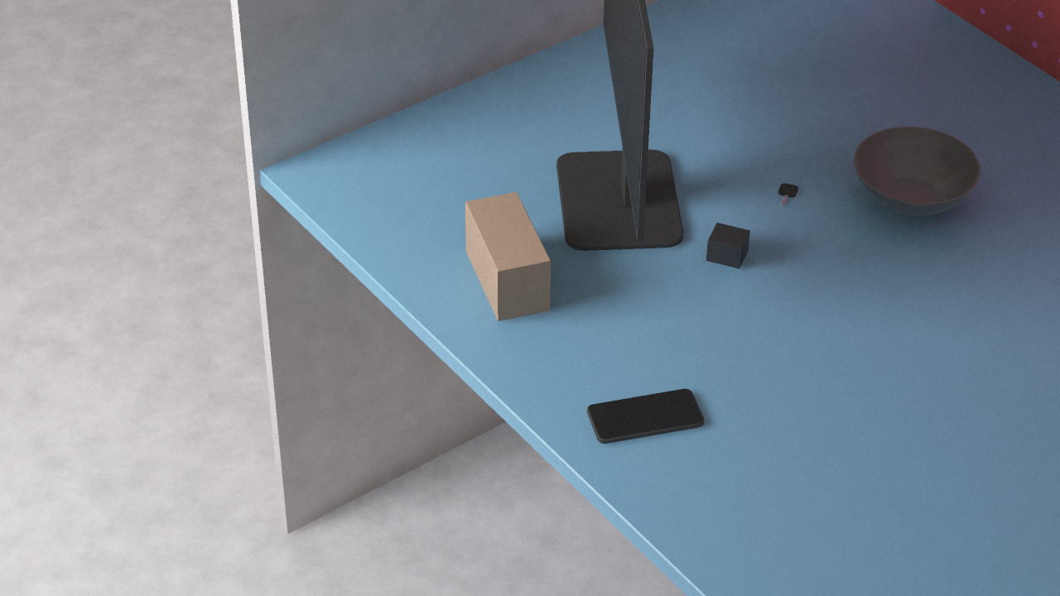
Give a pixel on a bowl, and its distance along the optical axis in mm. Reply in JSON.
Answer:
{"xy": [916, 170], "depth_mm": 3310}

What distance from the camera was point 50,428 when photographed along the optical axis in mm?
4015

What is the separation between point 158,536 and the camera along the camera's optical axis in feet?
12.54

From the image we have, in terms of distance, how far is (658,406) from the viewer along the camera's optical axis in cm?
292.9

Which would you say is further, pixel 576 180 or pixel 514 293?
pixel 576 180

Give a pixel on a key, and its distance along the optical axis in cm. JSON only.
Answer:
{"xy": [787, 192], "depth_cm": 327.5}

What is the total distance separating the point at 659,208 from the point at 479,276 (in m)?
0.30

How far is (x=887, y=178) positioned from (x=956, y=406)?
0.48 meters

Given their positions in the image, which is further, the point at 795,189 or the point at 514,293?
the point at 795,189

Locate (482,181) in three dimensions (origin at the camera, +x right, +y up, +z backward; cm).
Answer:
(-7.0, 17.2, -329.3)

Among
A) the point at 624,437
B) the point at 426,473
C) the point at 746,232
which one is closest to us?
the point at 624,437

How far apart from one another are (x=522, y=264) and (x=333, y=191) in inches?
15.62

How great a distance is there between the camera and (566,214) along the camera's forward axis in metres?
3.22

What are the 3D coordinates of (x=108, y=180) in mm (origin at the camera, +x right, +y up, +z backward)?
(-859, 241, -4552)

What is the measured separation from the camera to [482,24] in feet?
11.25

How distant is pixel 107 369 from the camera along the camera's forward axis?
413.1 centimetres

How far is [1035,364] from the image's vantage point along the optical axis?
3007 mm

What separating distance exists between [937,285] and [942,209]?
12.9 centimetres

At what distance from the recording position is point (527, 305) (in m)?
3.06
